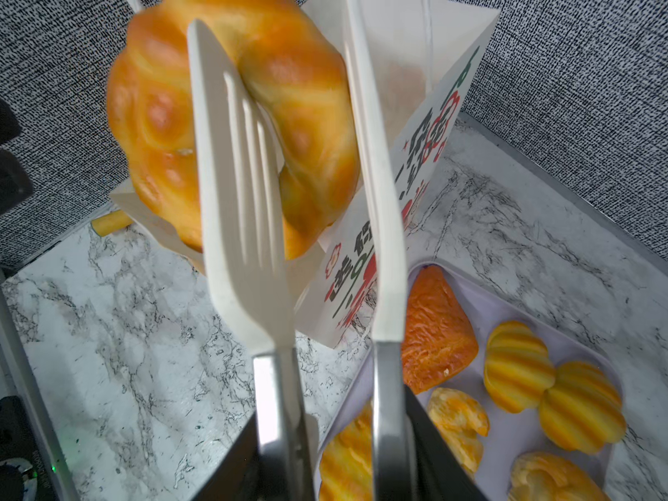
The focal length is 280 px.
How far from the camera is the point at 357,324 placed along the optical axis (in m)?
0.369

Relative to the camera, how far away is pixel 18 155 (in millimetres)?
391

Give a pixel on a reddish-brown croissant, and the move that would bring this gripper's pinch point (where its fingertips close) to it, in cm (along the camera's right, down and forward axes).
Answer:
(434,334), offset (11.1, 4.1, 21.8)

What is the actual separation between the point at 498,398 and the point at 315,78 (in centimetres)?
36.0

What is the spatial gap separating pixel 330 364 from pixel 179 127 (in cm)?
31.8

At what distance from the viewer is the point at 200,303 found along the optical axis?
1.293 ft

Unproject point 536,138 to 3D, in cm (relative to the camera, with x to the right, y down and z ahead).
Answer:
(31.7, -16.4, 42.5)

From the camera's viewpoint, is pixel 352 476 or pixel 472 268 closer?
pixel 352 476

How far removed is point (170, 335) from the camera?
0.384 m

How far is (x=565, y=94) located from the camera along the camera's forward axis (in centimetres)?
36.3

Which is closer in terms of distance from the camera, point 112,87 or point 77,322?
point 112,87

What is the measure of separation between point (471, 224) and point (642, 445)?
291 millimetres

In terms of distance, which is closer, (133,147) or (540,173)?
(133,147)

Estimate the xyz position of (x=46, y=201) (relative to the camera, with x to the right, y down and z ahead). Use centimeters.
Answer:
(-45.4, -7.4, 45.1)

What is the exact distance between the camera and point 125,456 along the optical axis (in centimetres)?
34.3

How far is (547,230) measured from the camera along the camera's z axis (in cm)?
39.0

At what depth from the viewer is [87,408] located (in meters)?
0.363

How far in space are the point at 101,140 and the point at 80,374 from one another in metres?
0.322
